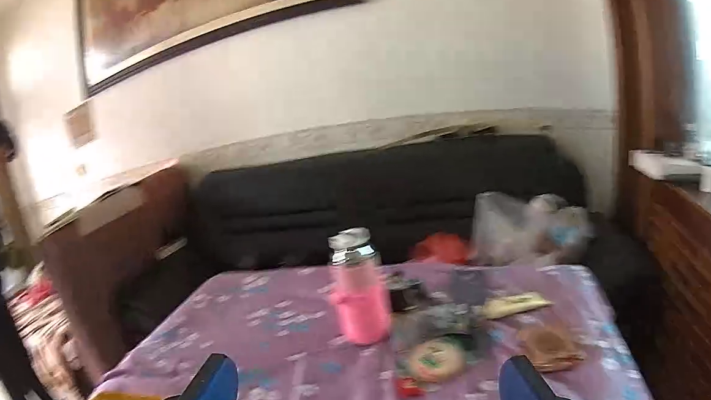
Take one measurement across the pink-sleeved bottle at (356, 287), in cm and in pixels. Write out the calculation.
Real span ~ 9.3 cm
Edges: (329, 294), (385, 280)
Span in pixels = sqrt((385 - 329)**2 + (294 - 280)**2) = 58 px
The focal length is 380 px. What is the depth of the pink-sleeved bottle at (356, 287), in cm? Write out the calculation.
Distance from the camera = focal length * real span / span in pixels = 380 * 9.3 / 58 = 60.9 cm
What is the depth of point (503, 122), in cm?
161.2
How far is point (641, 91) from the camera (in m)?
1.037
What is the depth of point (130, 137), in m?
1.945
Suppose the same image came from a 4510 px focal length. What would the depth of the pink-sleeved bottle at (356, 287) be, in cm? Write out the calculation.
Distance from the camera = focal length * real span / span in pixels = 4510 * 9.3 / 58 = 723.2 cm
